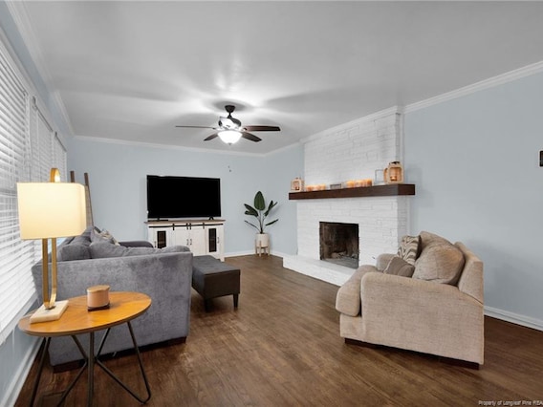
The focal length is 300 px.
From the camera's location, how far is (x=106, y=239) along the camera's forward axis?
3.12 metres

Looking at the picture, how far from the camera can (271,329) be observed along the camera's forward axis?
2892mm

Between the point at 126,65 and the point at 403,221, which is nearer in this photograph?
the point at 126,65

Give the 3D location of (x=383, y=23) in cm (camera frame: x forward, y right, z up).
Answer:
(213, 79, 126)

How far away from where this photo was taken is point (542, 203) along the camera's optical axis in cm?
277

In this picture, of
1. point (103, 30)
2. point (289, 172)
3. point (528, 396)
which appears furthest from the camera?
point (289, 172)

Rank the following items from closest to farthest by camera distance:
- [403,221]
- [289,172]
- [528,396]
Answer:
[528,396], [403,221], [289,172]

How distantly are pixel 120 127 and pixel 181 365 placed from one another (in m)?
3.85

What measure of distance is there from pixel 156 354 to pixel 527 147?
3797 mm

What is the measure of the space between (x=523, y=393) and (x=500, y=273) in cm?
148

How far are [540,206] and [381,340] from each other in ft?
6.44

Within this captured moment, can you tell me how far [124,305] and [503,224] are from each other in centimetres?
344

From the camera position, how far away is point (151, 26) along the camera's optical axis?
2146 millimetres

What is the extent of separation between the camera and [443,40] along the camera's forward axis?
2.34 m

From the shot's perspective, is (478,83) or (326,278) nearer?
(478,83)

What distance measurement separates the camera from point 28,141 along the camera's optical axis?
8.14 ft

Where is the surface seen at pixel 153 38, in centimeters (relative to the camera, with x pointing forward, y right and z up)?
(229, -88, 123)

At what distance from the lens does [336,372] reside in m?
2.15

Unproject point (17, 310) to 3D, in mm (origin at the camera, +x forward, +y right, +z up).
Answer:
(1942, -1600, -679)

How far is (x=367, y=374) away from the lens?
6.95 ft

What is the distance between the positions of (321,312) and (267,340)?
0.87 m

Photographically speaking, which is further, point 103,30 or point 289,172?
point 289,172

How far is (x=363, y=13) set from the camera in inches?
79.4
